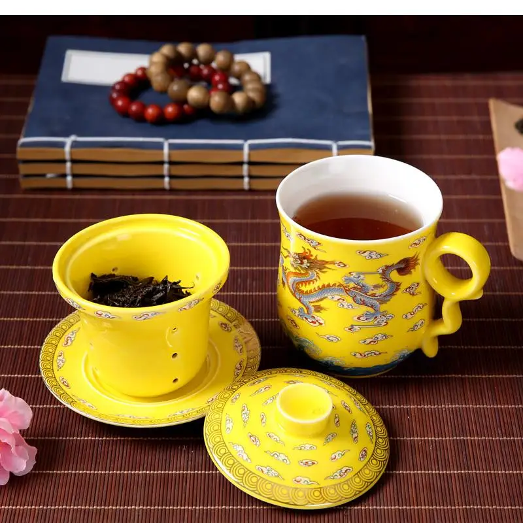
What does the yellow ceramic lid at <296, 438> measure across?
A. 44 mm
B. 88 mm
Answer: B
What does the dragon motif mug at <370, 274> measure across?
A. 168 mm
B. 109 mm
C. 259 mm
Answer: B
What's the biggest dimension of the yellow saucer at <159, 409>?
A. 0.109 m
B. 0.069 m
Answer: A
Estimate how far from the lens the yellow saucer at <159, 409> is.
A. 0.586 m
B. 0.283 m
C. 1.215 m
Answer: A
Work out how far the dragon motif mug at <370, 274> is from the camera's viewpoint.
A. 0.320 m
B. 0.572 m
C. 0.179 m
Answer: B
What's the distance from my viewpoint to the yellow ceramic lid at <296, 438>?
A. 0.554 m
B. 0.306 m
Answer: A
